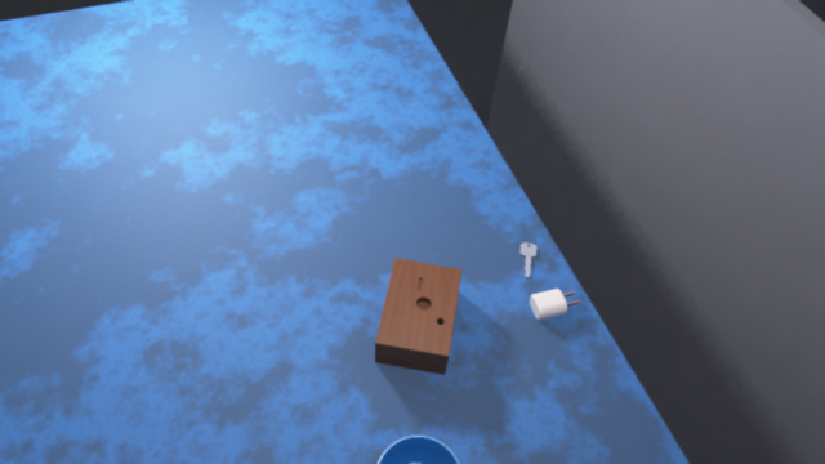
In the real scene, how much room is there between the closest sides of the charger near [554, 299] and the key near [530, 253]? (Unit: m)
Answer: 0.031 m
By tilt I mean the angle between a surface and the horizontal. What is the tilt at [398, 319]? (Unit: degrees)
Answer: 0 degrees
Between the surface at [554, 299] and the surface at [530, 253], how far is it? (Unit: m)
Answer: 0.082 m
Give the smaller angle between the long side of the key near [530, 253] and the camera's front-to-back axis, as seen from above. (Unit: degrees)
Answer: 5 degrees
